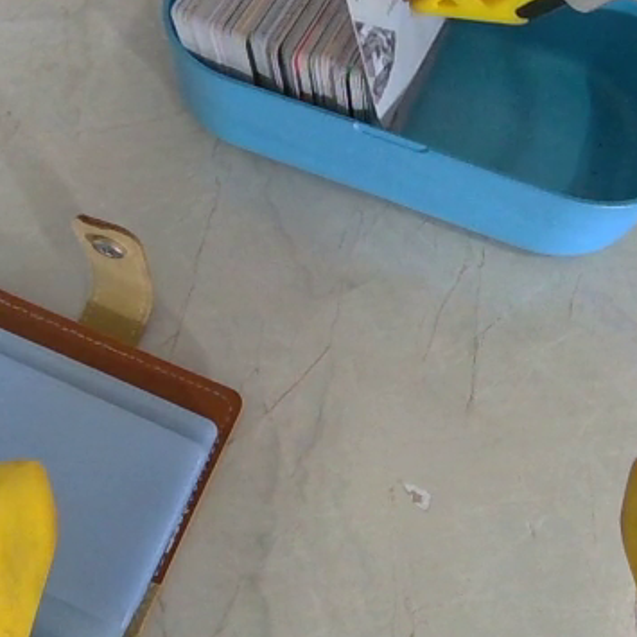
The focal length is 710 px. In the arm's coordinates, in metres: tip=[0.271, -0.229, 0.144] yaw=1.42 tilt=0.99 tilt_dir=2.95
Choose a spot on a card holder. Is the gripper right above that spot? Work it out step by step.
Card holder: pixel (18, 429)
Where the gripper would land: (308, 582)
Gap right in the image ≈ -0.086 m
Gap up in the image ≈ 0.041 m
Image right, in the arm's axes = (cos(yaw), sin(yaw)) = (cos(1.42), sin(1.42)) = (0.150, 0.989)
Image up, in the arm's axes = (-sin(yaw), cos(yaw)) = (-0.989, 0.150)
Move = gap right × image right + gap up × image up = -0.086 × (0.150, 0.989) + 0.041 × (-0.989, 0.150) = (-0.053, -0.079) m
Target = tip + move = (0.271, -0.229) + (-0.053, -0.079) = (0.218, -0.308) m
Length of the move = √((-0.053)² + (-0.079)²) = 0.095 m
Lined up (within 0.02 m)? 0.095 ≥ 0.02, so no
